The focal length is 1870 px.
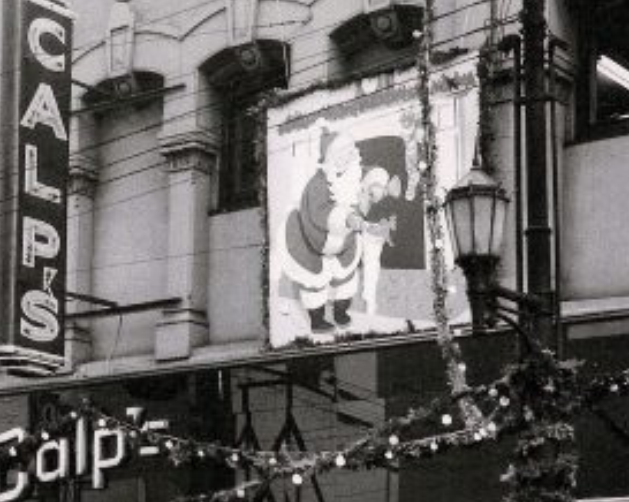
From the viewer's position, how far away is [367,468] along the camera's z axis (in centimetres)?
1854

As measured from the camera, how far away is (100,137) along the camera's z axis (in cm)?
2227

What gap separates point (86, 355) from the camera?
21.6 metres

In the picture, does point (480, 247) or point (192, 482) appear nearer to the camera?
point (480, 247)

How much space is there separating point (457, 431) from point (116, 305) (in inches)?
209

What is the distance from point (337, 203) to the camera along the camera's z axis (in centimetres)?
1953

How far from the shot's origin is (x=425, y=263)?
61.6ft

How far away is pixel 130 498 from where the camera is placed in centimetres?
2057

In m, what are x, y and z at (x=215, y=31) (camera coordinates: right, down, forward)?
(-1.11, -2.46, 21.09)

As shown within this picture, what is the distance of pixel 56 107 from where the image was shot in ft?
68.5

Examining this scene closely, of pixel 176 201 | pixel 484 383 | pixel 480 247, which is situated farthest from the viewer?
pixel 176 201

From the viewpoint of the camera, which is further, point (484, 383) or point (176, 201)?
point (176, 201)

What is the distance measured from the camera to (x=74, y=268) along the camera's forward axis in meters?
22.0

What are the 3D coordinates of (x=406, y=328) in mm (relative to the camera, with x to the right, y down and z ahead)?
(916, 770, 18727)

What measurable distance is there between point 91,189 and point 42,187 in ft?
5.26

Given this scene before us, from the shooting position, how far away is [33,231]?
20380 millimetres

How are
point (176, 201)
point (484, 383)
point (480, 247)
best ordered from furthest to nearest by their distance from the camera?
point (176, 201) → point (484, 383) → point (480, 247)

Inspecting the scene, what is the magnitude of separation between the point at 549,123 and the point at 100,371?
6.14 m

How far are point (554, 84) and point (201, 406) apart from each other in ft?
16.7

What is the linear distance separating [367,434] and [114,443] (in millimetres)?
3659

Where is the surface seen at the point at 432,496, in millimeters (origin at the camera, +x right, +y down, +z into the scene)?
(1132, 2358, 17991)

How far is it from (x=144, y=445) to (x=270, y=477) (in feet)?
7.67

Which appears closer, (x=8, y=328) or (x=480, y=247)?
(x=480, y=247)
